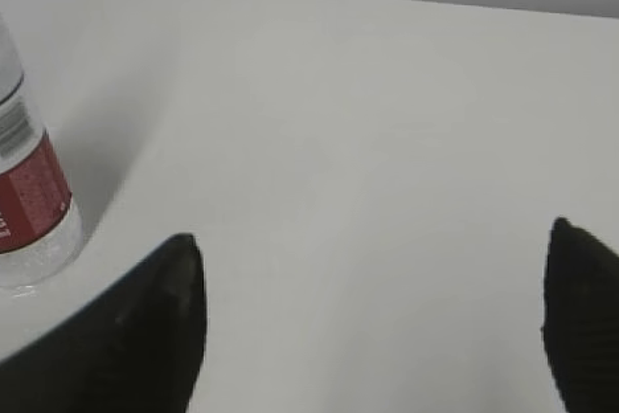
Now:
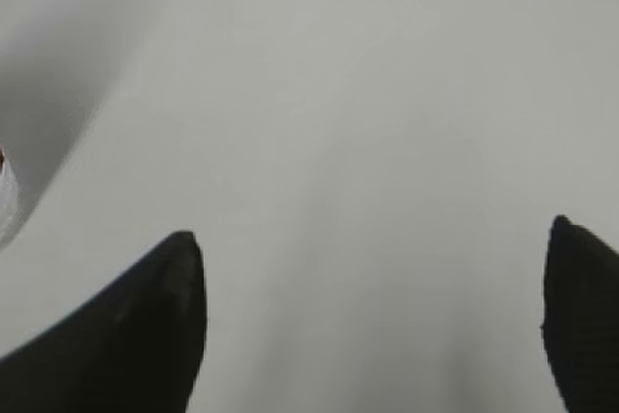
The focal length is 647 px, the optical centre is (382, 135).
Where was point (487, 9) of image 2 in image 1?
[432, 65]
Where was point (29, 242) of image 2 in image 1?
[91, 257]
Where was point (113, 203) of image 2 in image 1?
[149, 226]
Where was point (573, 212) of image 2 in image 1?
[500, 204]
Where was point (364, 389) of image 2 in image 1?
[341, 335]
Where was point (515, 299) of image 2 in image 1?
[454, 268]
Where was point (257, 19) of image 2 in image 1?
[250, 88]
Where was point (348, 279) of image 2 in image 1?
[327, 264]
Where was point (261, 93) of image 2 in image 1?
[256, 141]
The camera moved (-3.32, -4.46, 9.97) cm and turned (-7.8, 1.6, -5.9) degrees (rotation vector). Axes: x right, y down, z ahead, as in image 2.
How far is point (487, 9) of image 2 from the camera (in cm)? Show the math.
Same point in image 1: (432, 65)
Lens distortion: small
Without the rotation = (432, 65) rotated by (7.8, -1.6, 5.9) degrees = (427, -21)
Parallax in x = 427 - 487 = -60 px
Pixels from centre = 427 - 382 = 45 px
Depth = (focal length * move right - pixels from centre * move ahead) / parallax = (647 * (-3.32) - 45 * 9.97) / (-60) = (-2148.04 - 448.65) / (-60) = -2596.69 / (-60) = 43.3 cm
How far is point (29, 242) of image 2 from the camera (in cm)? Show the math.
Same point in image 1: (91, 257)
Lens distortion: small
Without the rotation = (91, 257) rotated by (7.8, -1.6, 5.9) degrees = (66, 137)
Parallax in y = 137 - 242 = -105 px
Pixels from centre = 137 - 135 = 2 px
Depth = (focal length * move down - pixels from centre * move ahead) / parallax = (647 * (-4.46) - 2 * 9.97) / (-105) = (-2885.62 - 19.94) / (-105) = -2905.56 / (-105) = 27.7 cm
